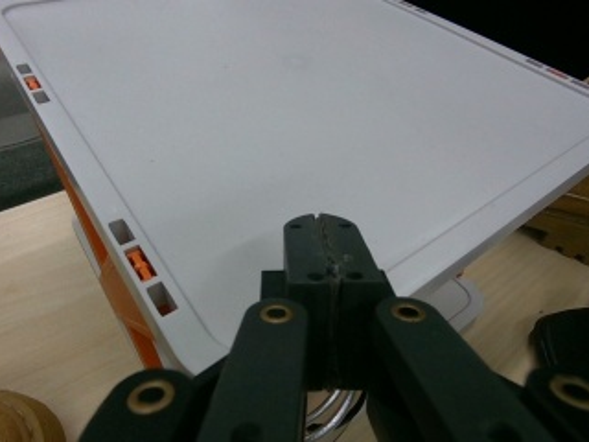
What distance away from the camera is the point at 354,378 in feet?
0.264

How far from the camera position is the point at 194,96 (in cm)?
17.3

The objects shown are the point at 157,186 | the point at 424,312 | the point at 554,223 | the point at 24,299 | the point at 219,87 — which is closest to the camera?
the point at 424,312

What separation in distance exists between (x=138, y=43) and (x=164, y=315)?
0.162 meters

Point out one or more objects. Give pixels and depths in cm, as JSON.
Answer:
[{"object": "top shelf", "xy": [310, 118], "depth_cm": 17.2}]

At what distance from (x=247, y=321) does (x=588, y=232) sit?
0.385m

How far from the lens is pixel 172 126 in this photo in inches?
6.16

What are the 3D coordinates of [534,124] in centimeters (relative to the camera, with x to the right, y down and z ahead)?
(11.0, -4.4, 18.4)

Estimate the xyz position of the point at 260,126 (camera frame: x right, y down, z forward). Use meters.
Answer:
(-0.014, -0.039, 0.164)

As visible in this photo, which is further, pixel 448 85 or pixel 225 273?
pixel 448 85

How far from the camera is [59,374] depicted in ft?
0.818

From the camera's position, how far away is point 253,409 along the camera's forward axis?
0.167ft

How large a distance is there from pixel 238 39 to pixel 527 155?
15.5 cm

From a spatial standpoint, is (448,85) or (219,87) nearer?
(219,87)

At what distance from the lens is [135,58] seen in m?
0.191

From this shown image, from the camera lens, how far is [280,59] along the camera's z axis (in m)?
0.206

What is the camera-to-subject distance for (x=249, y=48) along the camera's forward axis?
21.1cm

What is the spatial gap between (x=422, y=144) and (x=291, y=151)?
2.18 inches
